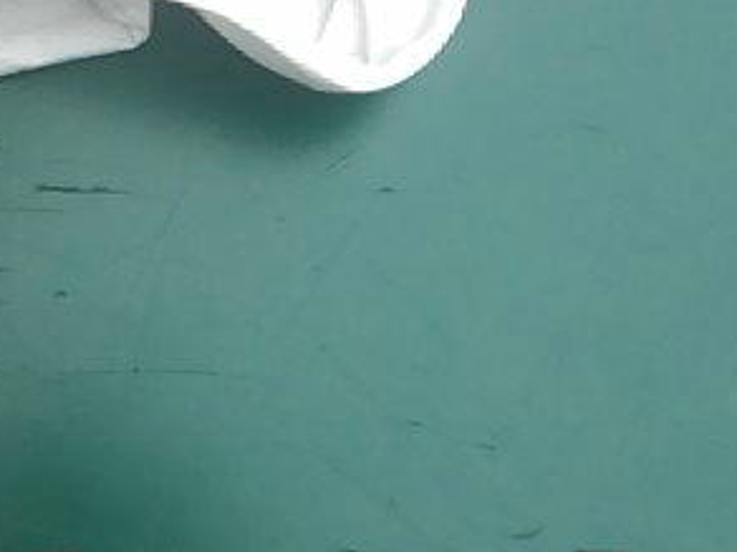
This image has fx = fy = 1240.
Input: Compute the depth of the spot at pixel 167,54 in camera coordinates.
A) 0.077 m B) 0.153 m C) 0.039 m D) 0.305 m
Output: D)
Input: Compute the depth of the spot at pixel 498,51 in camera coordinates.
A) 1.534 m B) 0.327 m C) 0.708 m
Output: B)
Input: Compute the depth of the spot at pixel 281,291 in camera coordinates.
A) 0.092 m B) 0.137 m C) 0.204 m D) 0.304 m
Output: D)
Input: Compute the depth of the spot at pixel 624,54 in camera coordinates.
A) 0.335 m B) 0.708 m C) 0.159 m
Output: A)
